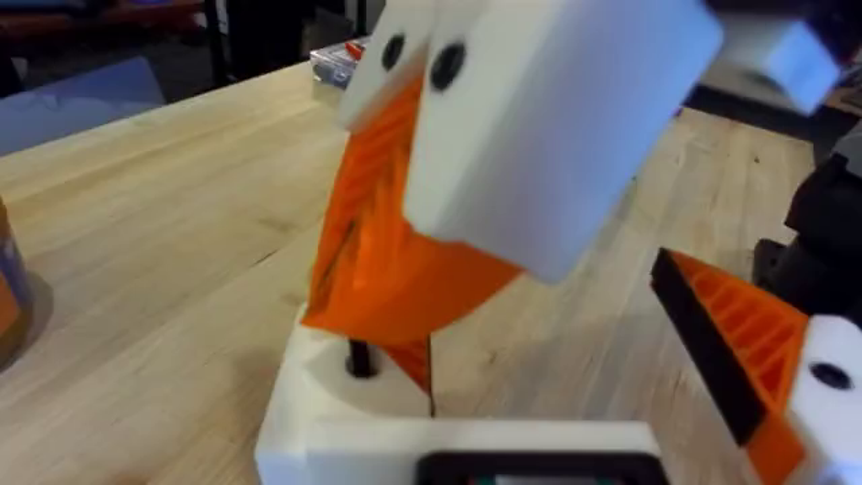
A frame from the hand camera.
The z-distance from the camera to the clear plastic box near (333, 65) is 0.73m.
